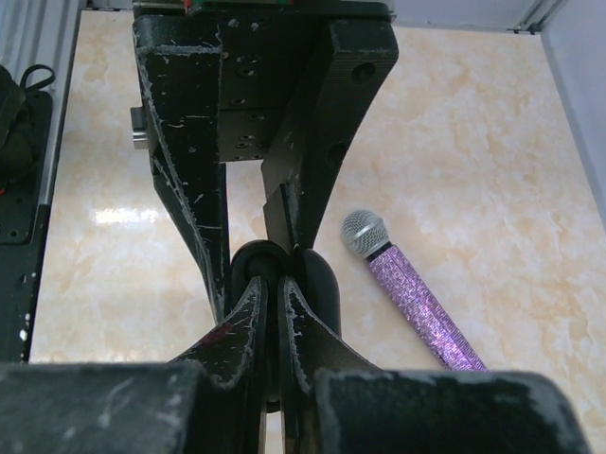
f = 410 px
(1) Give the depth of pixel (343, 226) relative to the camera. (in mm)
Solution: ~472 mm
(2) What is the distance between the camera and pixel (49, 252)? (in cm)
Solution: ~43.8 cm
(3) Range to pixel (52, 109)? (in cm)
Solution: ~49.5 cm
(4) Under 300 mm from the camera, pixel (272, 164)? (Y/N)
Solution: Y
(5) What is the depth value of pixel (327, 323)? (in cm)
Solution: ~14.1 cm
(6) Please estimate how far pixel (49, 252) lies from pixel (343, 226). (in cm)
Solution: ~32.8 cm
